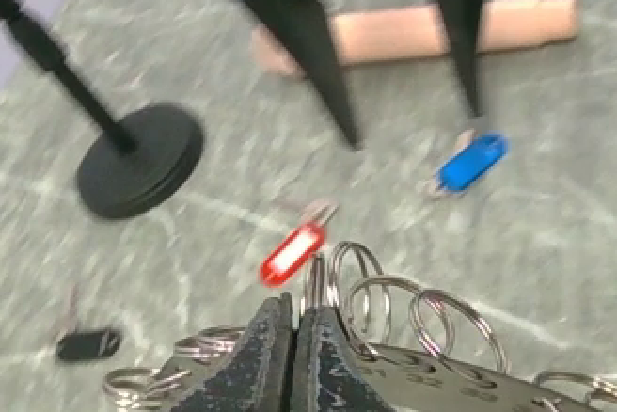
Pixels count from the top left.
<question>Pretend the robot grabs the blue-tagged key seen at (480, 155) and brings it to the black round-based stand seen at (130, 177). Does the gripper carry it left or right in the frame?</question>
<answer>left</answer>
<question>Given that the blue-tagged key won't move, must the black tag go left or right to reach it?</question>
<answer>right</answer>
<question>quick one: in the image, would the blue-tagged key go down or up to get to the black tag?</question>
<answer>down</answer>
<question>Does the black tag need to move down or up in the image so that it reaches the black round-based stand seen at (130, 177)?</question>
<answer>up</answer>
